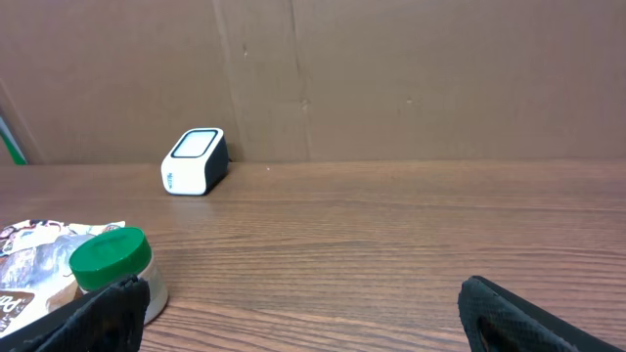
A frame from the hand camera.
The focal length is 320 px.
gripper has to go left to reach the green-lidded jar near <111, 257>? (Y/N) Y
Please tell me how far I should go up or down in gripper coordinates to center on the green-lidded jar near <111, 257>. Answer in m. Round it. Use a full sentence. The up/down offset of the green-lidded jar near <111, 257> from the tool axis, in gripper coordinates, is 0.12 metres down.
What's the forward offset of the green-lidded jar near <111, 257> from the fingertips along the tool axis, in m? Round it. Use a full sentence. Along the tool axis, the green-lidded jar near <111, 257> sits beyond the tool tip by 0.16 metres.
